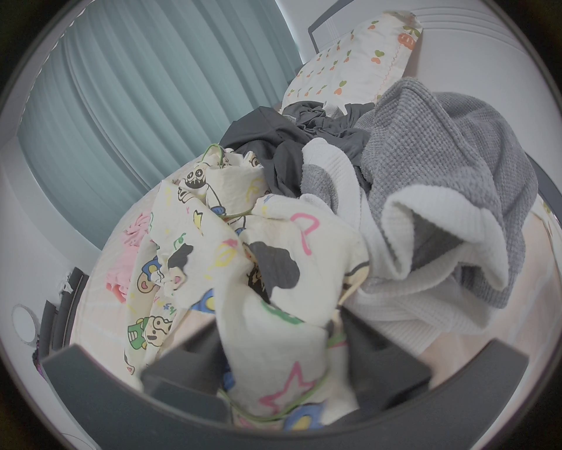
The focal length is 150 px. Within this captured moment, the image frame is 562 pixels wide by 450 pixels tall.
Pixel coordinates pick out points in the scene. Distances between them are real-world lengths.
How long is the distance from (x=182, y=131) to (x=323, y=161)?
4.409 feet

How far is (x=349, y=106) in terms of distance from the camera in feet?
0.680

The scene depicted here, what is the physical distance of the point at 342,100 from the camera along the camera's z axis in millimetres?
279

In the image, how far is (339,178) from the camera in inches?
3.92

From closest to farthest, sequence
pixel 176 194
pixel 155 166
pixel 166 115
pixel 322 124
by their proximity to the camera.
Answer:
pixel 176 194, pixel 322 124, pixel 166 115, pixel 155 166

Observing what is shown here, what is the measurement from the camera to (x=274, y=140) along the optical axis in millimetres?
164

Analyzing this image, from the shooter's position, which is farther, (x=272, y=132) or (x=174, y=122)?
(x=174, y=122)

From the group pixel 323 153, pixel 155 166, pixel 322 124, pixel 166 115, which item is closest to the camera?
pixel 323 153

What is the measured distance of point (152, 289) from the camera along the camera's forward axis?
0.521ft

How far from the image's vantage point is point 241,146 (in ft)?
0.640

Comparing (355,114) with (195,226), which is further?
(355,114)

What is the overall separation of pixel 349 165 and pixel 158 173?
1577mm

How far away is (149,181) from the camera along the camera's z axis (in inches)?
43.35

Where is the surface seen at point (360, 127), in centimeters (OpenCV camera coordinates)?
(11.8, -14.4, 18.5)

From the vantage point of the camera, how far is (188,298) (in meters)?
0.094

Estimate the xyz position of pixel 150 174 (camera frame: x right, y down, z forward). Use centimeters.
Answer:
(-118.7, -45.7, 107.0)

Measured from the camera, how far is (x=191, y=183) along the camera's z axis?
15.7 cm

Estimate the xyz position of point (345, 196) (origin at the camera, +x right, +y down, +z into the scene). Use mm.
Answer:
(42, -19, 93)

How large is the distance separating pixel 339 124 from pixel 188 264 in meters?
0.251

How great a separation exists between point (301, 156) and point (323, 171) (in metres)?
0.040

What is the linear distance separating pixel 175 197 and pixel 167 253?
0.218ft

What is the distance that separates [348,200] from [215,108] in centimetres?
128.8

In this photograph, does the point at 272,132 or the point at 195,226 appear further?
the point at 272,132
